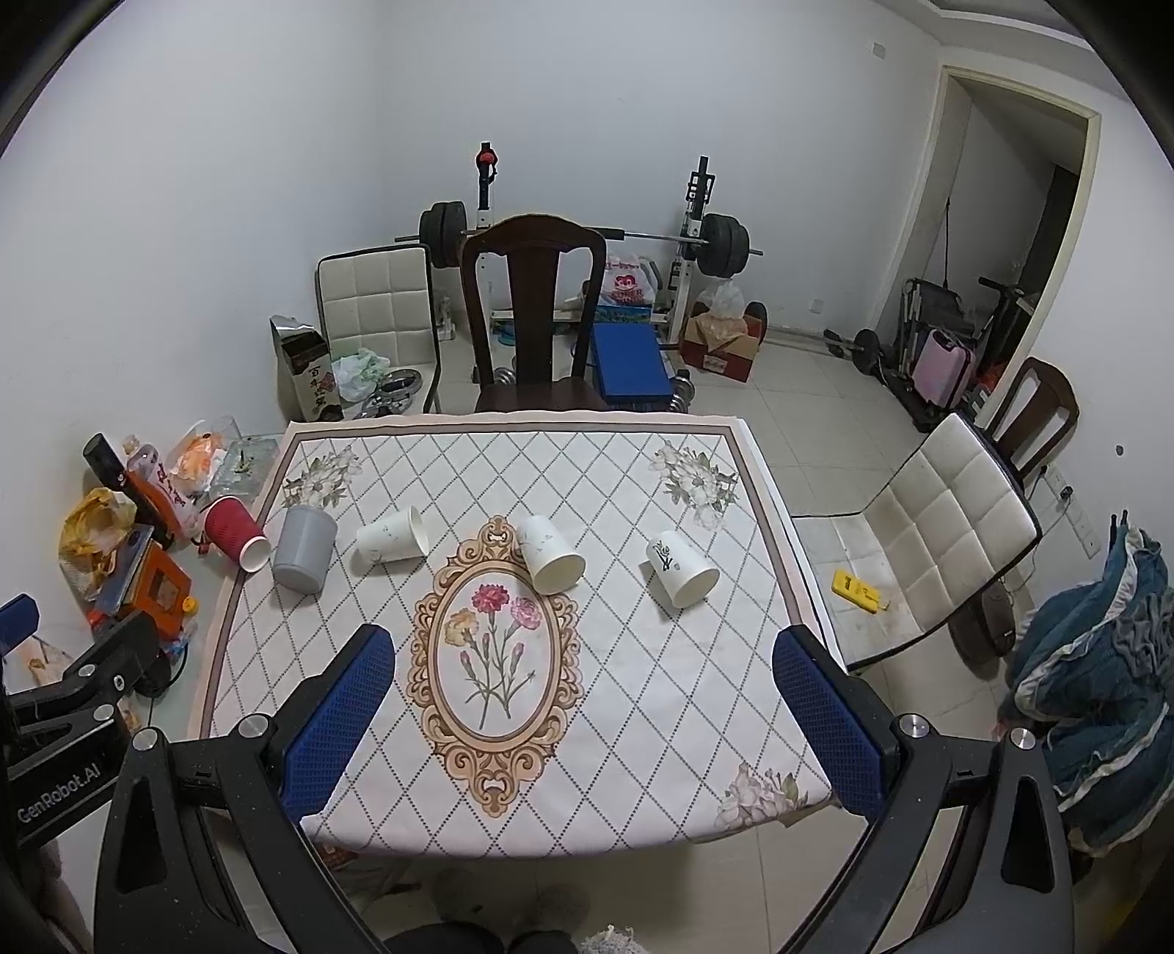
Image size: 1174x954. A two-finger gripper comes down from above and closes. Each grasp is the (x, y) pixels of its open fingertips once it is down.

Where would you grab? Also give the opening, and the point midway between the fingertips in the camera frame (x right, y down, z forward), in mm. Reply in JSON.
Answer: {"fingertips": [[511, 564], [574, 540]], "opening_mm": 89, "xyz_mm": [-52, 70, 580]}

